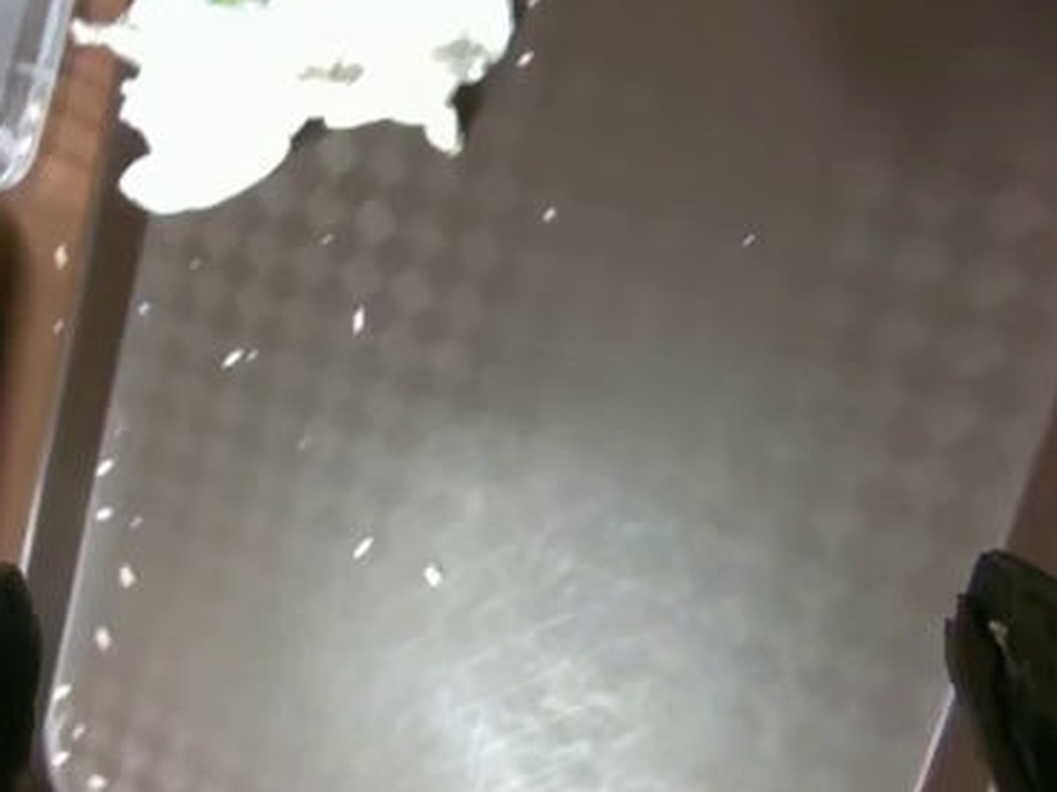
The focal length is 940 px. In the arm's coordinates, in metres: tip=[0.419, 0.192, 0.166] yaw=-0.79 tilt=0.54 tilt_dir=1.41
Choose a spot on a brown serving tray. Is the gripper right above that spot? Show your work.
Brown serving tray: pixel (739, 371)
Spot straight below the gripper: (693, 429)
Error right in the image ≈ 0.012 m
Error up in the image ≈ 0.016 m
Image right, in the arm's axes = (cos(yaw), sin(yaw)) = (cos(-0.79), sin(-0.79)) = (0.704, -0.710)
Image up, in the arm's axes = (-sin(yaw), cos(yaw)) = (0.710, 0.704)
Move = error right × image right + error up × image up = 0.012 × (0.704, -0.710) + 0.016 × (0.710, 0.704) = (0.020, 0.003) m
Goal = tip + move = (0.419, 0.192) + (0.020, 0.003) = (0.439, 0.195) m
Distance to move = √(0.020² + 0.003²) = 0.02022 m
Lined up (within 0.02 m)? 0.02022 ≥ 0.02, so no
